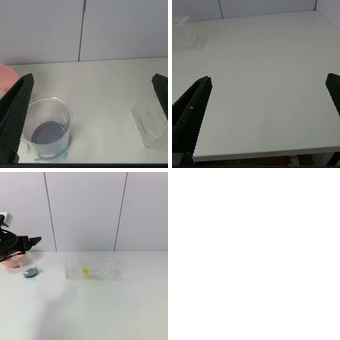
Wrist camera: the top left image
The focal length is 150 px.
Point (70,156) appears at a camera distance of 29.7 centimetres.
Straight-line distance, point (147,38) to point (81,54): 19.3 centimetres.
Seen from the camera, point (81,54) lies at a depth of 43.5 centimetres.
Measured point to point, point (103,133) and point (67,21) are 26.5 centimetres apart.
